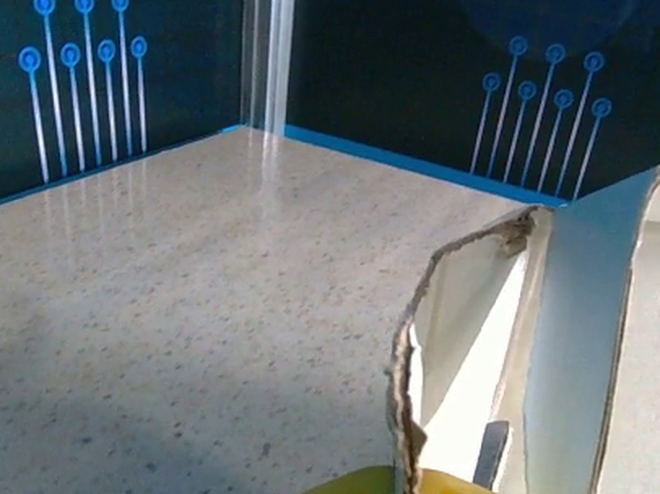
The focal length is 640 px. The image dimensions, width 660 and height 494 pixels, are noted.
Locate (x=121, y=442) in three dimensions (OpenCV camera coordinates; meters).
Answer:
(-0.087, 0.082, 0.270)

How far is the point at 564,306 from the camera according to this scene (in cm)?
9.0

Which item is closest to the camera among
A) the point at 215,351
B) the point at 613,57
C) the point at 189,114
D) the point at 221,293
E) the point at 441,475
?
the point at 441,475

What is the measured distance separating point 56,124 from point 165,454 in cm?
35.3

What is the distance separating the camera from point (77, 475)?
0.253 m

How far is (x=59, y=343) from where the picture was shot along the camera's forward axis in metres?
0.328

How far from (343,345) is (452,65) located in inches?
15.70

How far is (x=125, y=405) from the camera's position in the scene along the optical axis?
0.291 m

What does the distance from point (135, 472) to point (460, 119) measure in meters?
0.508

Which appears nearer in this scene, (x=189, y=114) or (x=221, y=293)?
(x=221, y=293)

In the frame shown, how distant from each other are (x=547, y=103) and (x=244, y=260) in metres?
0.359

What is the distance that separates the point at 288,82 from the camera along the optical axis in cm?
73.6

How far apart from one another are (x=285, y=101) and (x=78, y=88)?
0.841 feet

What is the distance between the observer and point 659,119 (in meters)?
0.564

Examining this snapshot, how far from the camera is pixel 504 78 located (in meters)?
0.623

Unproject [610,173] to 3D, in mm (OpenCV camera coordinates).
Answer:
(276, -73, 602)

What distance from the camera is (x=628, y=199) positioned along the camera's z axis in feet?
0.253

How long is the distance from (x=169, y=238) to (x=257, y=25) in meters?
0.342

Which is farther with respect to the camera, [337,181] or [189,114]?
[189,114]

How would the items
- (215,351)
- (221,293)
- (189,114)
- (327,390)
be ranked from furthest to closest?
(189,114) > (221,293) > (215,351) > (327,390)

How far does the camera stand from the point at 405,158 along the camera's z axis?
0.701 m

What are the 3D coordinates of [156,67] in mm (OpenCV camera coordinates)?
(-158, -165, 609)

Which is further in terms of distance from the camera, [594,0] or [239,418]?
[594,0]
